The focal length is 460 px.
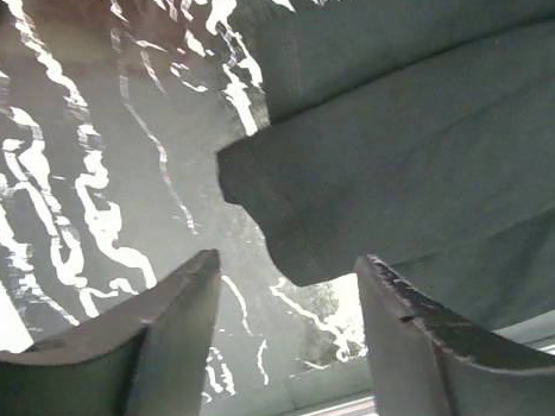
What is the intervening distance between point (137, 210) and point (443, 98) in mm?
197

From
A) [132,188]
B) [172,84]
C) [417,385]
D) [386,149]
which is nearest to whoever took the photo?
[417,385]

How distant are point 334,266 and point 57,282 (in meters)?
0.197

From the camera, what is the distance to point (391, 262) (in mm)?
255

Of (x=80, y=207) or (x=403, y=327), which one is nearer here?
(x=403, y=327)

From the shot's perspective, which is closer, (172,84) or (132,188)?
(172,84)

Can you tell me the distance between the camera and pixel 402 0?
243 mm

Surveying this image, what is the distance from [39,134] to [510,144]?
279 mm

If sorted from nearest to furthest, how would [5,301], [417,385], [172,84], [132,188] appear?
[417,385] → [172,84] → [132,188] → [5,301]

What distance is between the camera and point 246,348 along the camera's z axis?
310mm

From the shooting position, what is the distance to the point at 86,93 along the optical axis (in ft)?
0.949

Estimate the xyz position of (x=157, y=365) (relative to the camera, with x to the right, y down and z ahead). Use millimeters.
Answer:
(-22, 29, 87)

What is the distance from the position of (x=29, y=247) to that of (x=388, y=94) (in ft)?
0.849

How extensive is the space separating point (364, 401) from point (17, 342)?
10.00 inches

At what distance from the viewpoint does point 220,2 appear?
0.858 feet

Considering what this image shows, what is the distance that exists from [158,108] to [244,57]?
6.1 cm

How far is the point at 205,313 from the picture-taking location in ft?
0.436

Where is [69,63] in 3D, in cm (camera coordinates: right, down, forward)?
(-12.8, -8.9, 28.7)

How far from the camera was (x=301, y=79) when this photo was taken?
0.262 meters

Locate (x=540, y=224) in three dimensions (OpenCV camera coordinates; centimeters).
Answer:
(14.9, 0.9, 25.5)

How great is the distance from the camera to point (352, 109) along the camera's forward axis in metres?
0.247

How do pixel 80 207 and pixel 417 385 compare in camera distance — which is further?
pixel 80 207

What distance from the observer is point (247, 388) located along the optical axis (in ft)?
1.040
